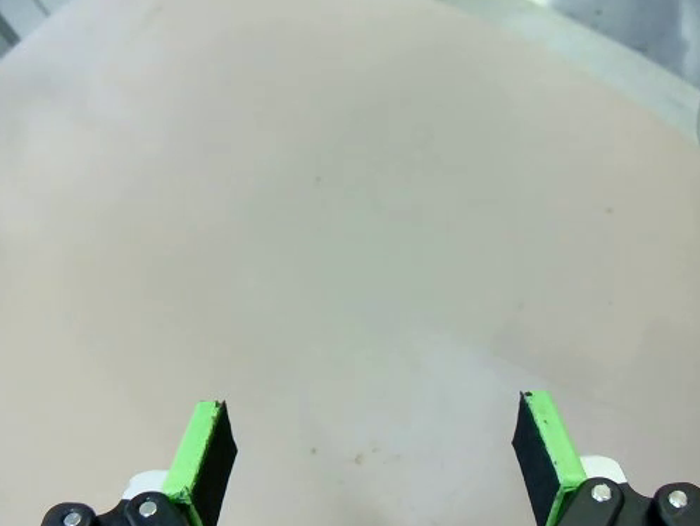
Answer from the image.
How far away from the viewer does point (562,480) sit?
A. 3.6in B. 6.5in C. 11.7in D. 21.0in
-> A.
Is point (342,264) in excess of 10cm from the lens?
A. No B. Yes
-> B.
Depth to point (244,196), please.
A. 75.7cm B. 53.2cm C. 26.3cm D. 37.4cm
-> D.
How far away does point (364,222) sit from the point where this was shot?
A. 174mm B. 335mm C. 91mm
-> B.
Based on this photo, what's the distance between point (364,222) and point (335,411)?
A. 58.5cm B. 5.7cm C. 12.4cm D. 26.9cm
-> C.
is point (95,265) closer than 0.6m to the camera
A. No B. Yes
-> B.
